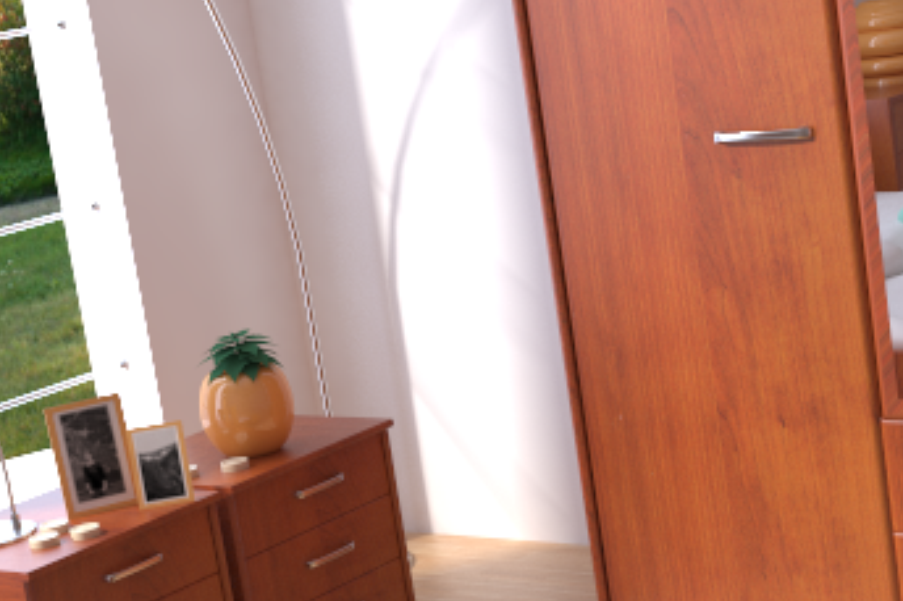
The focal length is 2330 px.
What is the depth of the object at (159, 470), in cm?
393.1
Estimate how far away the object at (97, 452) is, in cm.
395.4
